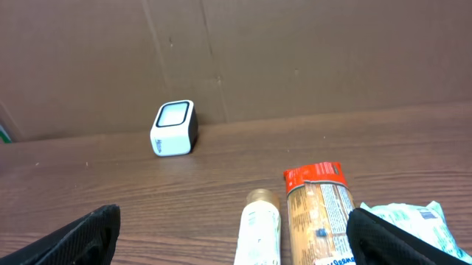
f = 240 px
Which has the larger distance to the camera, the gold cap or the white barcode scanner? The white barcode scanner
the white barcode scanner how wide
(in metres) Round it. 0.11 metres
